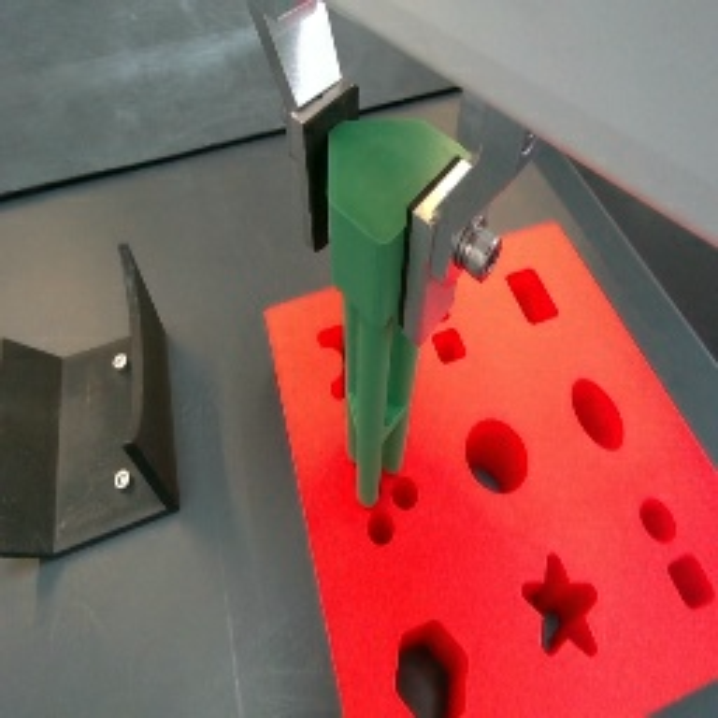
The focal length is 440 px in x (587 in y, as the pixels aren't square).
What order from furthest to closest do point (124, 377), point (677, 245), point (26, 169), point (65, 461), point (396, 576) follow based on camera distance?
point (26, 169) > point (677, 245) > point (124, 377) > point (65, 461) > point (396, 576)

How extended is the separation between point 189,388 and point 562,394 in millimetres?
261

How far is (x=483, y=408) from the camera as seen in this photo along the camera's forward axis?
0.27m

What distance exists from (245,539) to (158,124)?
33.5 cm

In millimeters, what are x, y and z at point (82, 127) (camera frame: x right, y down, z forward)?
(-266, -172, 430)

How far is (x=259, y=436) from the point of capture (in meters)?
0.31

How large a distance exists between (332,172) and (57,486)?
270 millimetres

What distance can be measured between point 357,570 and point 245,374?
6.24 inches

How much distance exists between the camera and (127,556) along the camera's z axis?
0.28 metres

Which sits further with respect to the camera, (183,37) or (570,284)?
(183,37)

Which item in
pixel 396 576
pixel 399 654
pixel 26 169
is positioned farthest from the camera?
pixel 26 169

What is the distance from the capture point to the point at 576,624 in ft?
0.72

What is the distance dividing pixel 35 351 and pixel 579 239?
1.490 ft

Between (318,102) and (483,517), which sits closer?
(318,102)

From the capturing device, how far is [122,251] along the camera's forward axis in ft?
0.96

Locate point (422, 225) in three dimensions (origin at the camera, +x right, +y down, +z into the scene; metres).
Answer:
(0.018, -0.026, 0.114)

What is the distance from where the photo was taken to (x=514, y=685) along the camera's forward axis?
0.20 meters

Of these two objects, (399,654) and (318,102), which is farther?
(399,654)

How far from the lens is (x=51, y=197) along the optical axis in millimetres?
426

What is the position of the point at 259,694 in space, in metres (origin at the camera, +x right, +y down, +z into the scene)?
(-0.051, 0.141, 0.243)

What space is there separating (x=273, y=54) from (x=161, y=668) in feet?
0.82

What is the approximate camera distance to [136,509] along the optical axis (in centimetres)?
28.2

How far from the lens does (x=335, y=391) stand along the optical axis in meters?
0.28
